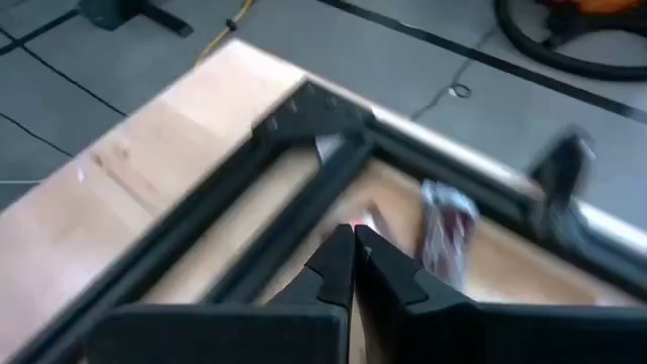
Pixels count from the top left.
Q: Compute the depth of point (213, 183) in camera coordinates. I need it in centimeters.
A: 21.1
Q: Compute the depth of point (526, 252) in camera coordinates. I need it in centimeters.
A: 19.4
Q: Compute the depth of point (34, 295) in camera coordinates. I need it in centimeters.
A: 19.5
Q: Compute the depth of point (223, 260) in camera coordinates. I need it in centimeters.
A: 20.0
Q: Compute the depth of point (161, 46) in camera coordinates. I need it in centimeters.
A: 172.8
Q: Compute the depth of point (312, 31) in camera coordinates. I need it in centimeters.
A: 170.3
